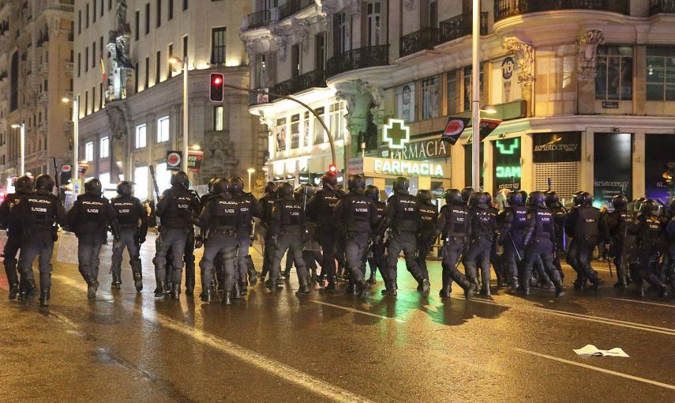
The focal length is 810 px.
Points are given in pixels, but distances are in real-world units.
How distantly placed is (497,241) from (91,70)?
60.8 meters

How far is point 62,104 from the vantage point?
7906cm

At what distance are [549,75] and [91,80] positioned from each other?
51.4 m

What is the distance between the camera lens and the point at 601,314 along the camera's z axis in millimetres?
11266

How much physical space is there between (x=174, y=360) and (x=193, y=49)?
1752 inches

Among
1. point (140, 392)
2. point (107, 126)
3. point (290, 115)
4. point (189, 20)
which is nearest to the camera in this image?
point (140, 392)

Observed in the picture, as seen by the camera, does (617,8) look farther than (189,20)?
No

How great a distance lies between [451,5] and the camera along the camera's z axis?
29625 millimetres

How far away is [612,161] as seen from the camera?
26672 millimetres

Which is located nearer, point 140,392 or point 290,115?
point 140,392

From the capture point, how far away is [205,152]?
49.4 metres

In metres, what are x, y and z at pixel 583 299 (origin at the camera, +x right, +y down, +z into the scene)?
(3.98, 1.57, 13.15)

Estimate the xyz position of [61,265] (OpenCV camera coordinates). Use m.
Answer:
(-6.24, 1.46, 18.44)

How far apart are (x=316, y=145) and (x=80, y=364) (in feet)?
104

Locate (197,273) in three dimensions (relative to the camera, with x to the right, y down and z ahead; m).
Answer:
(-3.01, 1.54, 17.56)

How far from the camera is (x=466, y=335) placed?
30.1ft

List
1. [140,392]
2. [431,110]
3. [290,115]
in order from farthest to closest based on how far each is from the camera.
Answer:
[290,115] → [431,110] → [140,392]

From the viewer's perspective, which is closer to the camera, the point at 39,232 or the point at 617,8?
the point at 39,232

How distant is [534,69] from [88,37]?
51.7 m

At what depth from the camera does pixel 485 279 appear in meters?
13.2

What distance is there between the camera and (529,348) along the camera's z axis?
8422mm

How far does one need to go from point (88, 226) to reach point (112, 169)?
52900mm

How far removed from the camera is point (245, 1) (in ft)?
162
